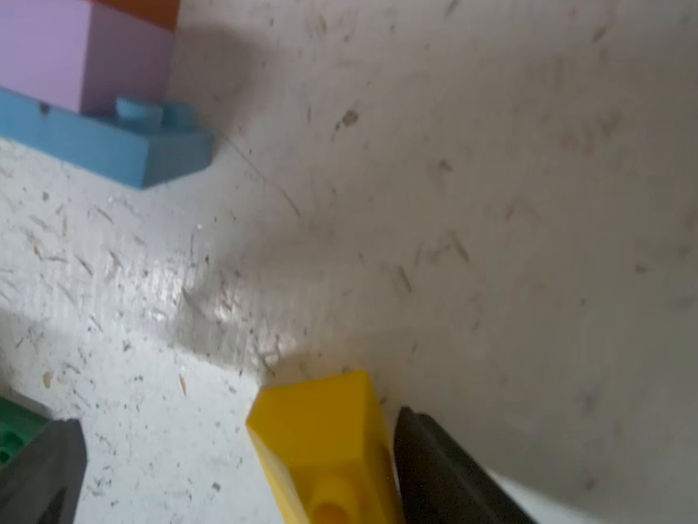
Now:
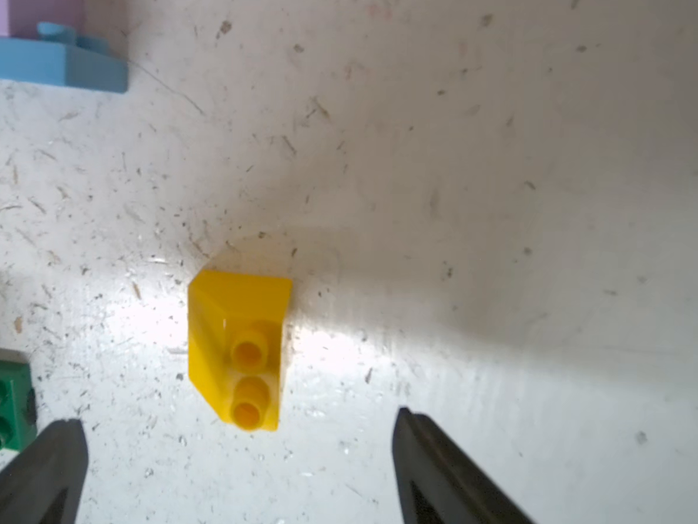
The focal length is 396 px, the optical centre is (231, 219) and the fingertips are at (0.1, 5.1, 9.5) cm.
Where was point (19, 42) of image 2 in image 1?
[91, 123]
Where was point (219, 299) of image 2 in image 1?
[276, 445]
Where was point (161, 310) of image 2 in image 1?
[208, 414]
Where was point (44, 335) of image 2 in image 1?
[73, 398]
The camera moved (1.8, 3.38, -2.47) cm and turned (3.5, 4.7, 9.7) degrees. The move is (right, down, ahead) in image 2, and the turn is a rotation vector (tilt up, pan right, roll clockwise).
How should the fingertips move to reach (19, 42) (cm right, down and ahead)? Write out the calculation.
Same point in image 1: (91, 123)
Lens distortion: small
With the camera's turn undone = (91, 123) rotated by (-3.5, -4.7, -9.7) degrees = (43, 173)
Shift in y = 173 - 42 = 131 px
Pixels from centre = 173 - 219 = -46 px
Depth = (focal length * move down - pixels from centre * move ahead) / shift = (396 * 3.38 - (-46) * (-2.47)) / 131 = (1338.48 - 113.62) / 131 = 1224.86 / 131 = 9.4 cm
Right of the camera ≈ -5.0 cm
Down from the camera ≈ -3.9 cm
Offset = (right, down, depth) - fingertips = (-5.0, -3.9, 9.4) - (0.1, 5.1, 9.5) = (-5.1, -9.0, -0.1) cm
Between the fingers? no
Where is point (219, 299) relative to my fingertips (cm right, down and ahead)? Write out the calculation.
Same point in image 1: (276, 445)
Lens distortion: small
With the camera's turn undone = (276, 445) rotated by (-3.5, -4.7, -9.7) degrees = (285, 467)
Shift in y = 467 - 299 = 168 px
Pixels from centre = 467 - 219 = 248 px
Depth = (focal length * move down - pixels from centre * move ahead) / shift = (396 * 3.38 - 248 * (-2.47)) / 168 = (1338.48 - (-612.56)) / 168 = 1951.04 / 168 = 11.6 cm
Right of the camera ≈ -0.3 cm
Down from the camera ≈ 2.2 cm
Offset = (right, down, depth) - fingertips = (-0.3, 2.2, 11.6) - (0.1, 5.1, 9.5) = (-0.4, -2.9, 2.1) cm
Between the fingers? no
